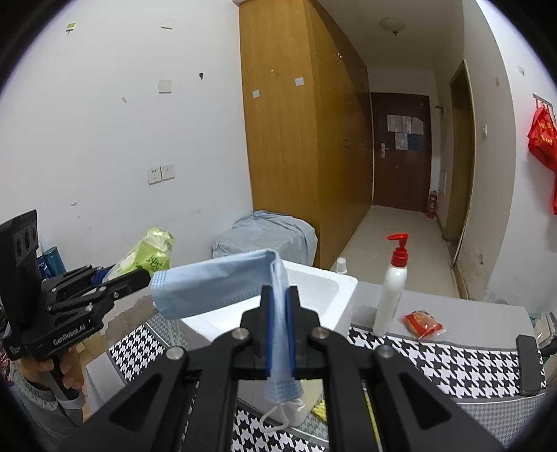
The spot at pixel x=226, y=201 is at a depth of 1.47 m.
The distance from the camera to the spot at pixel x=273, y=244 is 1.24 m.
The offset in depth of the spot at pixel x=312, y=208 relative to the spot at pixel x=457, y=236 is -0.49 m.
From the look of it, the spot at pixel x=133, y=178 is 0.87 m from the camera.
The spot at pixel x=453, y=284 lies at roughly 1.37 m from the camera.
